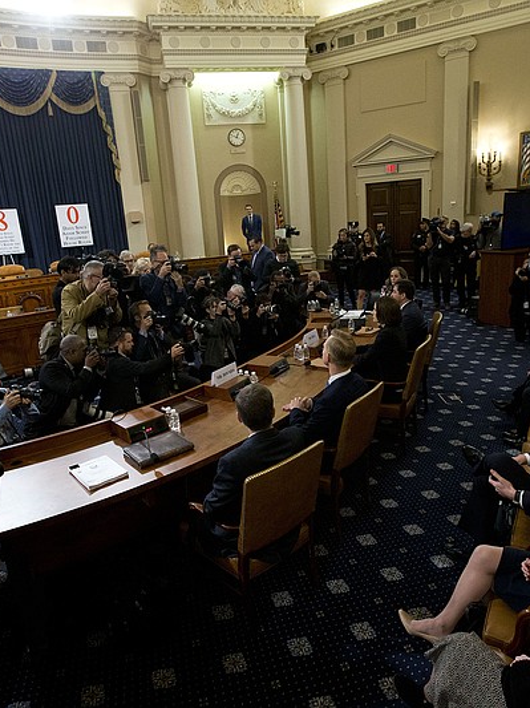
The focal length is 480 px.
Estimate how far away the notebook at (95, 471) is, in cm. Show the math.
Endpoints: (68, 468), (128, 477)
Physical size ≈ 31.3 cm
Size in pixels = √((128 − 68)² + (477 − 468)²) = 61 px
Distance from the camera = focal length × physical size / size in pixels = 480 × 31.3 / 61 = 246.3 cm
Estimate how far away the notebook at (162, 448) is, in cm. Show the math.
Endpoints: (127, 461), (188, 439)
Physical size ≈ 36.2 cm
Size in pixels = √((188 − 127)² + (461 − 439)²) = 65 px
Distance from the camera = focal length × physical size / size in pixels = 480 × 36.2 / 65 = 267.3 cm
